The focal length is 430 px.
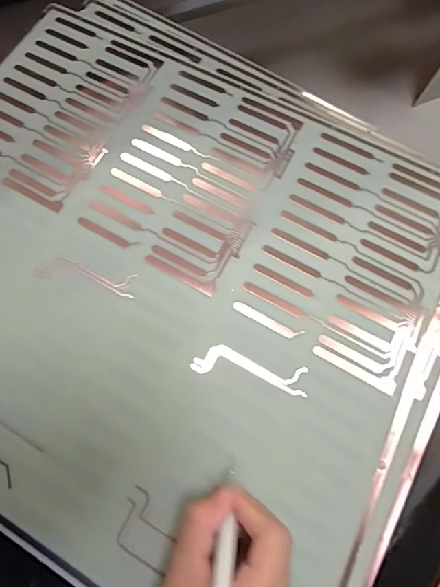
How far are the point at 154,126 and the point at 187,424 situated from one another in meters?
0.271

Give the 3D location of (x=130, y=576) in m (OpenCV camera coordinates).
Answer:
(-0.065, 0.188, 0.327)

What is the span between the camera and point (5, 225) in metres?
0.370

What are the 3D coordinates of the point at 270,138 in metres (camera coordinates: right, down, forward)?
(0.047, -0.156, 0.413)

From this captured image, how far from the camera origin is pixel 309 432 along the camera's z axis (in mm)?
362

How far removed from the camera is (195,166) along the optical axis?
400 mm

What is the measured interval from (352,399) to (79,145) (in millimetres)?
328

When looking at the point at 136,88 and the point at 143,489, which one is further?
the point at 136,88

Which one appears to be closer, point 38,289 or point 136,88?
point 38,289

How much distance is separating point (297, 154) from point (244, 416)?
24.2 centimetres

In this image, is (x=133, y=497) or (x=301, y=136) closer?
(x=133, y=497)

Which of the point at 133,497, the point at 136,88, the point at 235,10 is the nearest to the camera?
the point at 133,497

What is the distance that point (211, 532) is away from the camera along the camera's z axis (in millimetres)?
300

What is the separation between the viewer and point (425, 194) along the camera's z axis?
1.374ft

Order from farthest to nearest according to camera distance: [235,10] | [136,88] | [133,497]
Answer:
[235,10] > [136,88] > [133,497]

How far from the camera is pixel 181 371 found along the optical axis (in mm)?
365

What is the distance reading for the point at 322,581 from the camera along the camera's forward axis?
34.2 cm

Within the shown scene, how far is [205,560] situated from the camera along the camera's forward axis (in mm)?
294

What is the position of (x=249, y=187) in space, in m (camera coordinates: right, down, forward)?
(0.025, -0.104, 0.402)

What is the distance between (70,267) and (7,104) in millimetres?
190

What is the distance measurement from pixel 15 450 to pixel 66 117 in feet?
0.995

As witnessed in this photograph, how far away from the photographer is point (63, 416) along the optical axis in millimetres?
347

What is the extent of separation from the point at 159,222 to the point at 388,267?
205 mm
